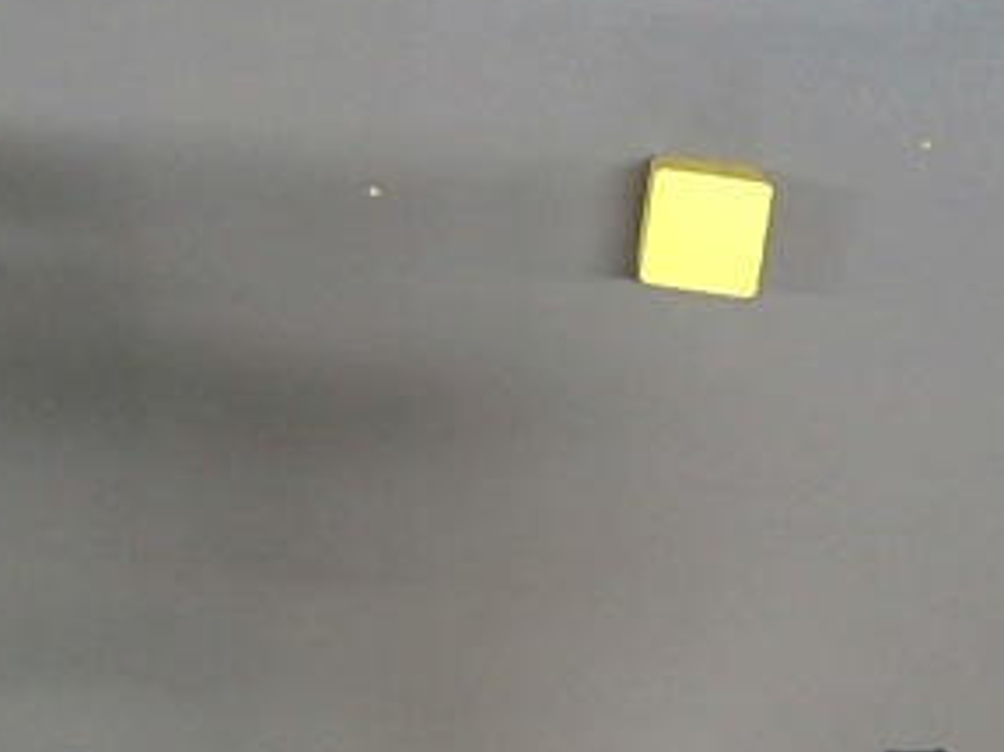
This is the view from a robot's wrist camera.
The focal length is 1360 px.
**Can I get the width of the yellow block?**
Roughly 0.050m.

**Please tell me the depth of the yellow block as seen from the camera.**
The depth is 0.570m.

